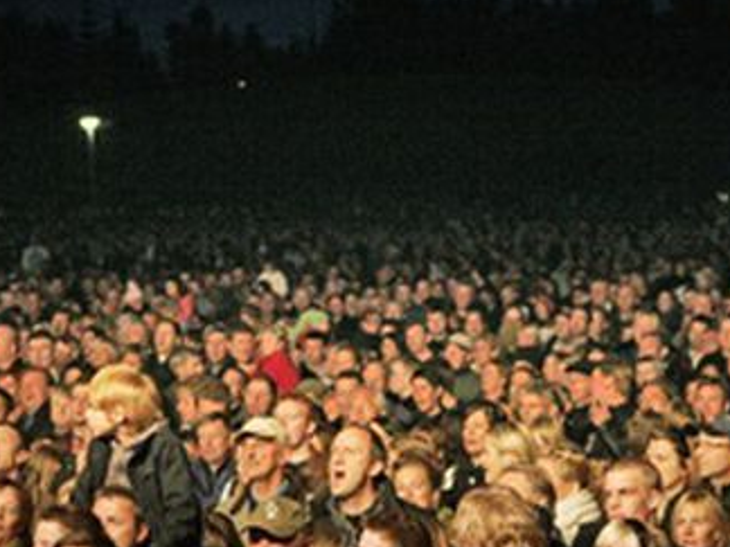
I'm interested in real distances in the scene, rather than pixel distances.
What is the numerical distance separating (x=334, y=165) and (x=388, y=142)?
5.69ft

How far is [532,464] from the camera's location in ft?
34.4

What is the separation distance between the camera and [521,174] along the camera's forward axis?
55.1 metres

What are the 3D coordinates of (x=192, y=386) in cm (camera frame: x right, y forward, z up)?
(-108, 1334, -71)

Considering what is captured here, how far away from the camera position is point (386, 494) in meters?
10.5

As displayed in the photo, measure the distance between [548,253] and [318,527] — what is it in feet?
89.1

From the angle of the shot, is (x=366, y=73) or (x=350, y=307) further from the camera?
(x=366, y=73)

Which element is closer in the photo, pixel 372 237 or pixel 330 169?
pixel 372 237

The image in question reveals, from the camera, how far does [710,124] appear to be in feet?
180

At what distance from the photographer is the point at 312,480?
1126 cm

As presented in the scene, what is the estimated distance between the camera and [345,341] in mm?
19640

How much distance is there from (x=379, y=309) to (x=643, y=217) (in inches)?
1014

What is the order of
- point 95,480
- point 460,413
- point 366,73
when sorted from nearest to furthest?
point 95,480 < point 460,413 < point 366,73

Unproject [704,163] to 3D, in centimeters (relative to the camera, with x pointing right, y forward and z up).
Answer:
(840, 5240, 273)

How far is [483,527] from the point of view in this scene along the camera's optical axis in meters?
8.37

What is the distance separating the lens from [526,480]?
997 centimetres

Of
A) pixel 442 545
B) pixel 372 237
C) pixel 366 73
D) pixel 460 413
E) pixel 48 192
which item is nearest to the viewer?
pixel 442 545

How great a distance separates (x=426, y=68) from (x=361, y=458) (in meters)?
58.0

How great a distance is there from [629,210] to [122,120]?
50.0 feet

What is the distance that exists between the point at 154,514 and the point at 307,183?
4523 cm

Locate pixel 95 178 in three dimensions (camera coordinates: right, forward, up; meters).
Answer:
(-6.98, 55.21, 2.45)

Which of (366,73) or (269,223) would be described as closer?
(269,223)

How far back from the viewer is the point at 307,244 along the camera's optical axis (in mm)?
40509
